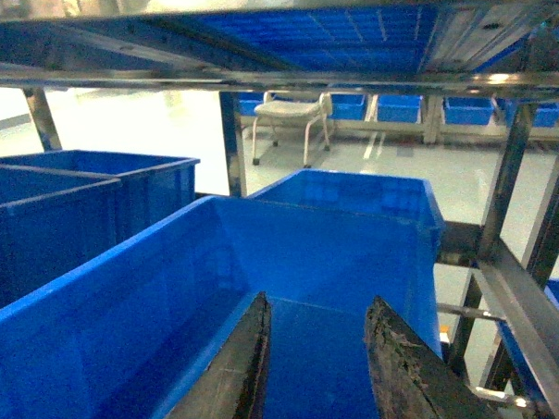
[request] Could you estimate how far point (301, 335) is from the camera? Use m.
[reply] 0.51 metres from the camera.
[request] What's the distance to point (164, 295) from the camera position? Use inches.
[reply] Roughly 18 inches.
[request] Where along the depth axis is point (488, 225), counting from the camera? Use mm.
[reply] Maybe 867 millimetres.
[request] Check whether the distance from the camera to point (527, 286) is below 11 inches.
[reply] No
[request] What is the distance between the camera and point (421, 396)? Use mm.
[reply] Point (421, 396) sits about 67 millimetres away.
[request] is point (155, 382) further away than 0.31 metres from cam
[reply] Yes
